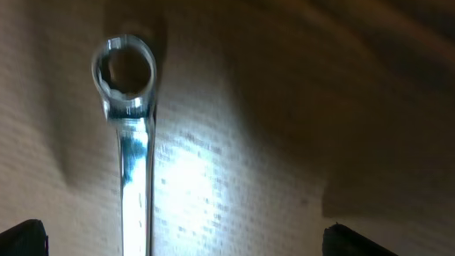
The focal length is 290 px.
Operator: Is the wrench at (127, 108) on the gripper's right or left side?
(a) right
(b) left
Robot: (b)
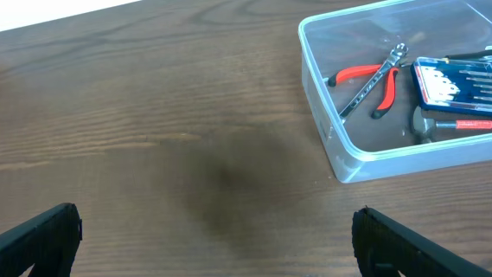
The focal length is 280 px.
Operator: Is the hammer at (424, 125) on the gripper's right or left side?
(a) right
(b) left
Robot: (a)
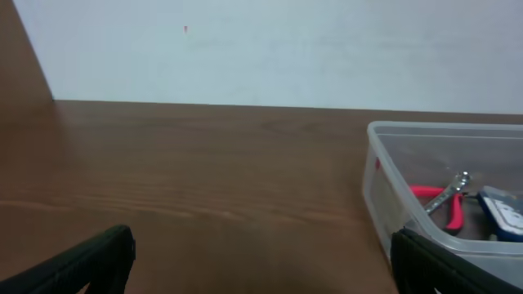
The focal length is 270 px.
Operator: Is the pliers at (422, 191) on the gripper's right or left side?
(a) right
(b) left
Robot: (a)
